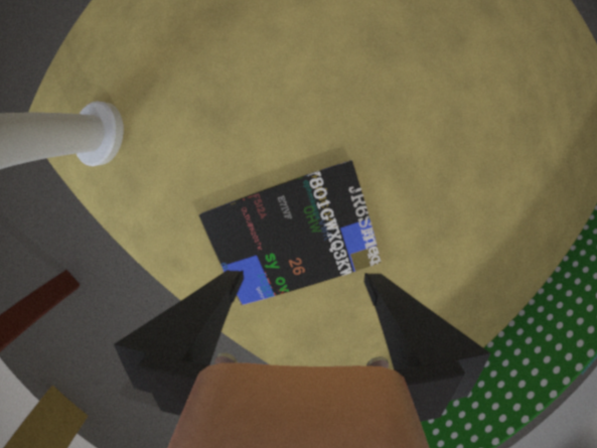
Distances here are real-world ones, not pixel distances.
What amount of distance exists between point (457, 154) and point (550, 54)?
293 millimetres

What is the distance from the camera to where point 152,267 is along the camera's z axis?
1.136ft

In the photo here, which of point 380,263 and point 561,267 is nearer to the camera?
point 380,263

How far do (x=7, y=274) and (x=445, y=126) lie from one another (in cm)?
286.0

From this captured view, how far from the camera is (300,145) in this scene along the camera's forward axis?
29.9 cm

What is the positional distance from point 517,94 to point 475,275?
0.284 m

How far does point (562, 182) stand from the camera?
0.297 metres

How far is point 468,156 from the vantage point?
29.6 centimetres

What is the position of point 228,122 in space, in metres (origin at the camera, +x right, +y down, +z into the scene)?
(-0.083, -0.119, 0.293)

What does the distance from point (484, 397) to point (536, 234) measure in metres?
0.339

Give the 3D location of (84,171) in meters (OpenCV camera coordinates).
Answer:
(-0.322, -0.078, 0.308)

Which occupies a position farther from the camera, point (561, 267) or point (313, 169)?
point (561, 267)

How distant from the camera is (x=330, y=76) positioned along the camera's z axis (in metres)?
0.276

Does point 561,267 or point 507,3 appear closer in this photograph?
point 507,3

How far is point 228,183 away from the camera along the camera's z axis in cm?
31.3

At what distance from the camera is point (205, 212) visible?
1.030 feet

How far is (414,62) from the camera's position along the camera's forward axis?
0.875ft
